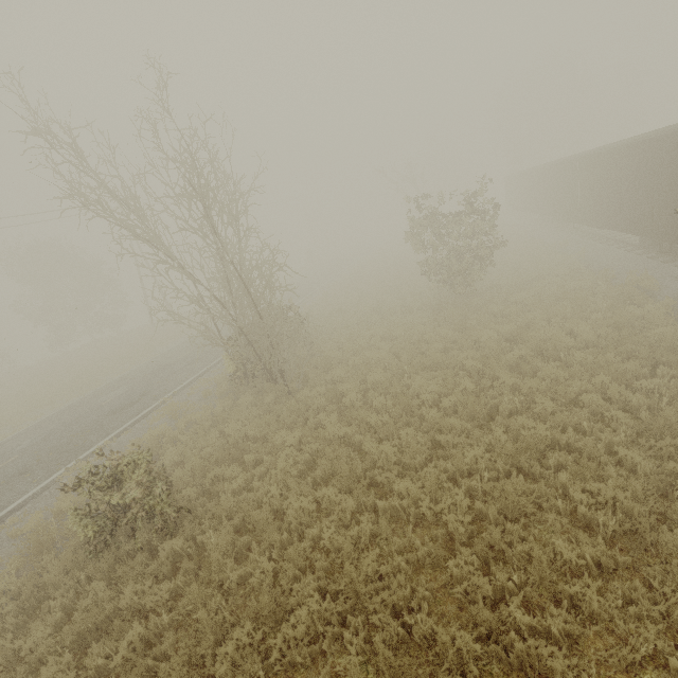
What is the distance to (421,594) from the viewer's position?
5043mm

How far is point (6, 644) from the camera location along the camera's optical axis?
573cm

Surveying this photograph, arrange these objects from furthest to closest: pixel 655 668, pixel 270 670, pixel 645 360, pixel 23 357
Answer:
pixel 23 357 > pixel 645 360 > pixel 270 670 > pixel 655 668

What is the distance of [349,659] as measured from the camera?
4.34 meters

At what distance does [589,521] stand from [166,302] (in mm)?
34756

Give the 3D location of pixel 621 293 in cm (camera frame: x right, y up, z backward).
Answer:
(1048, 167, -1258)

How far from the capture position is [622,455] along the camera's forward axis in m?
6.21

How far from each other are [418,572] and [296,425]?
562cm

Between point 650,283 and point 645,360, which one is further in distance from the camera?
point 650,283

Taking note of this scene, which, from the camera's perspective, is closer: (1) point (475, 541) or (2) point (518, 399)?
(1) point (475, 541)

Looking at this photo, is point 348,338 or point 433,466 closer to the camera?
point 433,466

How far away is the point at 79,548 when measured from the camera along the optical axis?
25.7ft

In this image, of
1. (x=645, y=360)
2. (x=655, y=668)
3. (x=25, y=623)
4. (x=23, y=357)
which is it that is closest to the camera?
(x=655, y=668)

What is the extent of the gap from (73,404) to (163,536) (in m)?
14.4

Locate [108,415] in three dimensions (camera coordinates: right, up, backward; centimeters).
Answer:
(-997, -332, -1467)

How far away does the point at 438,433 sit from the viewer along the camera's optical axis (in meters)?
7.67

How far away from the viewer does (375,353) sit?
506 inches

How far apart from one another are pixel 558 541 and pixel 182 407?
43.3 feet

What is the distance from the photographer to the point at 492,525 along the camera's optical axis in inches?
234

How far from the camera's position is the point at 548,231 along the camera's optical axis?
2747cm

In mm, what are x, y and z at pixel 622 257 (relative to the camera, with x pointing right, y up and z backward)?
(13453, 3847, -16094)

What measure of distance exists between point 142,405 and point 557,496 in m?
15.4
